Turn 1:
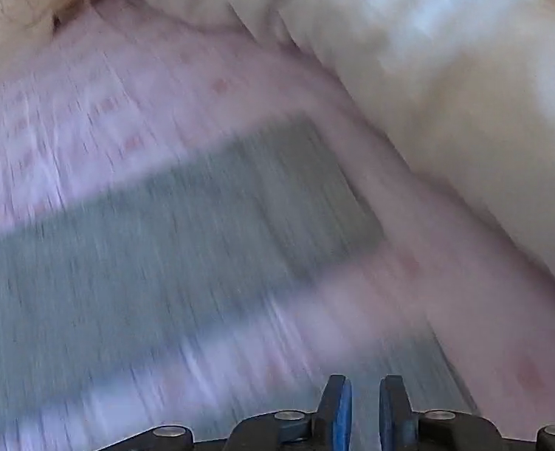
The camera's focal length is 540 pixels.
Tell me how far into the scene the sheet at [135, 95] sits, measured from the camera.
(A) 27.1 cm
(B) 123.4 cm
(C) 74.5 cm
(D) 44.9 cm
D
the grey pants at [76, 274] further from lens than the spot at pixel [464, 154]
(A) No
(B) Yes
B
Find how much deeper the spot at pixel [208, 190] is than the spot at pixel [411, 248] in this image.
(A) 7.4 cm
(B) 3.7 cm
A
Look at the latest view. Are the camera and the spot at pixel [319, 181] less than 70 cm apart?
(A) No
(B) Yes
B
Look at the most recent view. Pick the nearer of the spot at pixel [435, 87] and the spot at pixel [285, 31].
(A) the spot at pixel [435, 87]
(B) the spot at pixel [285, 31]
A
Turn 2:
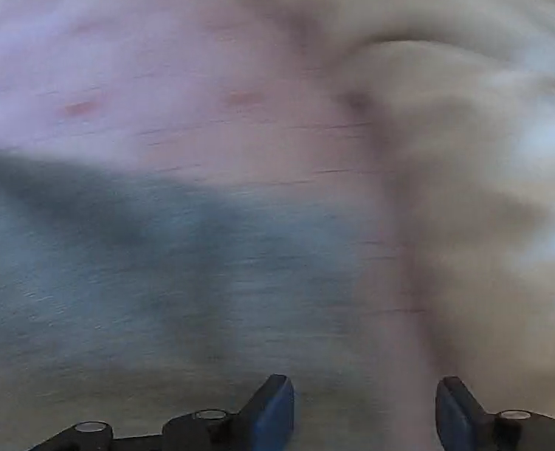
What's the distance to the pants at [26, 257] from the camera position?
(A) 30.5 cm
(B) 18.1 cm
B
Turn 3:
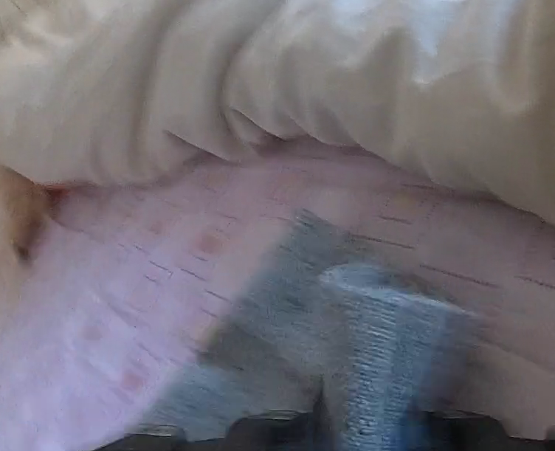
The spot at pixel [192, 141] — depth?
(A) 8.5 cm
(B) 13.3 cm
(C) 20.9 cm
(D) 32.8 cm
D
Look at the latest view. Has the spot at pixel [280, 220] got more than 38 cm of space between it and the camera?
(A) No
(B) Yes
A
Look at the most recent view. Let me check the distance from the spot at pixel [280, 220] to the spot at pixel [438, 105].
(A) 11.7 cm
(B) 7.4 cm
A
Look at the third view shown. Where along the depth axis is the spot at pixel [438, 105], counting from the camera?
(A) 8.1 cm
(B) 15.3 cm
B
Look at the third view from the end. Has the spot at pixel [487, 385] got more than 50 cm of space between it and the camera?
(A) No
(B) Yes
A
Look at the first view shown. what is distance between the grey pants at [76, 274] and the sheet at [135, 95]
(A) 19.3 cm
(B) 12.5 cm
A
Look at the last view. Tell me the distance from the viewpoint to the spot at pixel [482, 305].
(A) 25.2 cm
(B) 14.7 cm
B
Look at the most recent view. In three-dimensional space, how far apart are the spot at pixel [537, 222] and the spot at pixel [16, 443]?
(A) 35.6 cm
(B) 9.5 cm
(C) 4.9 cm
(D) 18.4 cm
A
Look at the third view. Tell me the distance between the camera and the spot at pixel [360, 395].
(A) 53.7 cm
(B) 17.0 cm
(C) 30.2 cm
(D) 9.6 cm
D
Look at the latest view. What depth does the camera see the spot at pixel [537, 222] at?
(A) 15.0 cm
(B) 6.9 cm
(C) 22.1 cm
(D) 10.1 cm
A
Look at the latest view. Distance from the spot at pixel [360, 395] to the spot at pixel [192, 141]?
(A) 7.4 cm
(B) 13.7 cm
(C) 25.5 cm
C
